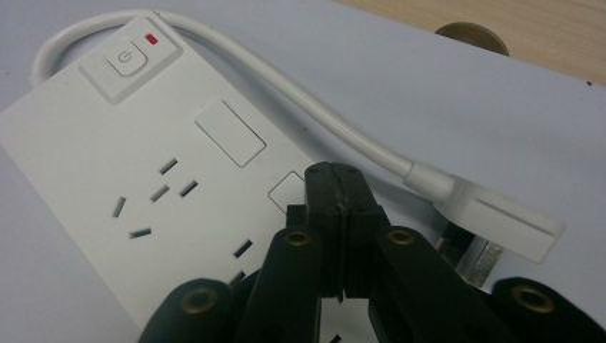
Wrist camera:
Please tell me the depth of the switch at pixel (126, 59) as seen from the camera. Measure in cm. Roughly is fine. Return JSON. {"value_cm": 13}
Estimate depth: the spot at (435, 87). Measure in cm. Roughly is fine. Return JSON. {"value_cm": 16}
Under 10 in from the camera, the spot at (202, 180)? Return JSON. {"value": true}
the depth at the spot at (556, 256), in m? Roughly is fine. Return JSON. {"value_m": 0.13}
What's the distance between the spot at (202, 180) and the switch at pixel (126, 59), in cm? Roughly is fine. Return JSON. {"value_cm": 7}
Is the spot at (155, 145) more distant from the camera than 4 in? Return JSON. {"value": true}
